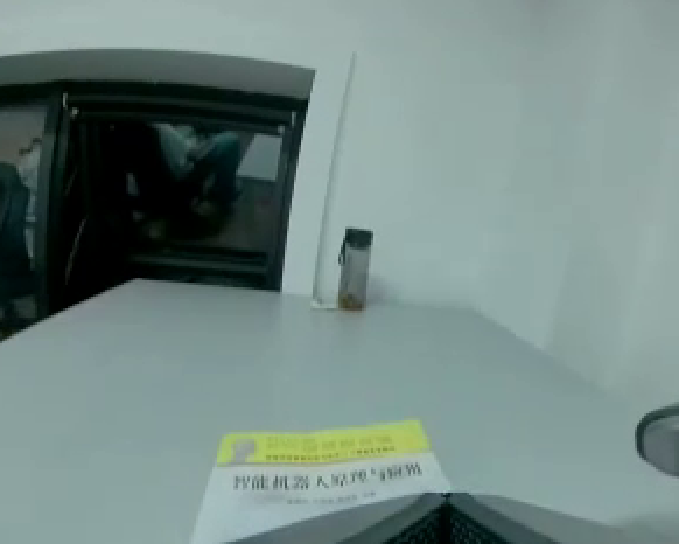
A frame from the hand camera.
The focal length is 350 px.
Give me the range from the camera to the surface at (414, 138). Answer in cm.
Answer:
The surface at (414, 138) sits about 97.5 cm away.
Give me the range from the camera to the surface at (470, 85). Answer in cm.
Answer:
The surface at (470, 85) sits about 96.0 cm away.
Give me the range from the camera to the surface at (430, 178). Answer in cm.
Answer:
The surface at (430, 178) sits about 99.0 cm away.
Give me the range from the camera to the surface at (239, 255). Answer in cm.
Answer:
The surface at (239, 255) sits about 132.9 cm away.
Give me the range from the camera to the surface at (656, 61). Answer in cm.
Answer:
The surface at (656, 61) sits about 58.6 cm away.
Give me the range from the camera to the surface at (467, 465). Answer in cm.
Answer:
The surface at (467, 465) sits about 28.0 cm away.
